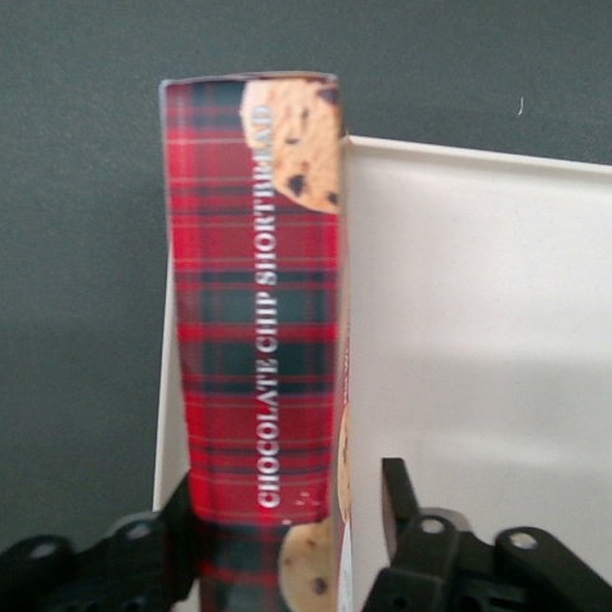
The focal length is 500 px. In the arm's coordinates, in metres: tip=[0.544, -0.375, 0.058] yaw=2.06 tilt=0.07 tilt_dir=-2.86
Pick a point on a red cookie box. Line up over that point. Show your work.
Red cookie box: pixel (255, 310)
Spot straight below the gripper: (293, 474)
Offset right in the picture ≈ -0.004 m
Offset up in the picture ≈ 0.059 m
Picture right, in the arm's axes = (cos(yaw), sin(yaw)) = (cos(2.06), sin(2.06)) = (-0.470, 0.883)
Picture up, in the arm's axes = (-sin(yaw), cos(yaw)) = (-0.883, -0.470)
Move = offset right * picture right + offset up * picture up = -0.004 * (-0.470, 0.883) + 0.059 * (-0.883, -0.470) = (-0.050, -0.031) m
Goal = tip + move = (0.544, -0.375) + (-0.050, -0.031) = (0.494, -0.406) m
Length of the move = sqrt((-0.050)^2 + (-0.031)^2) = 0.059 m
Lined up to begin with (within 0.02 m)? 0.059 >= 0.02, so no
